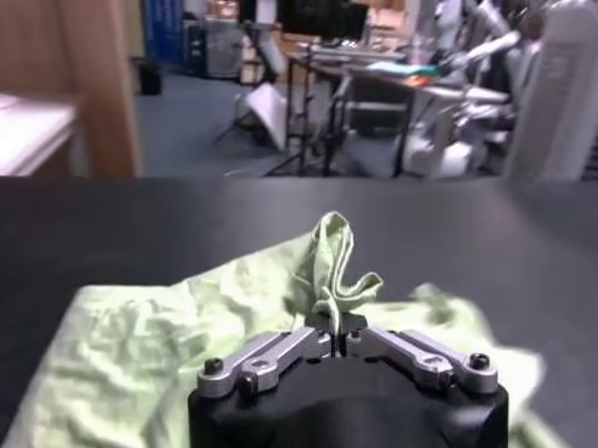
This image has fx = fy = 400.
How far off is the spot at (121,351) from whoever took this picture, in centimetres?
29.8
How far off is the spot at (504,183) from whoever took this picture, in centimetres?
70.4
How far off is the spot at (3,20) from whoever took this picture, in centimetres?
113.9
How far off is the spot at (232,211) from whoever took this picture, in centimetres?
53.0
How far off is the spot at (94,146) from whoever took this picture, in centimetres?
113.4
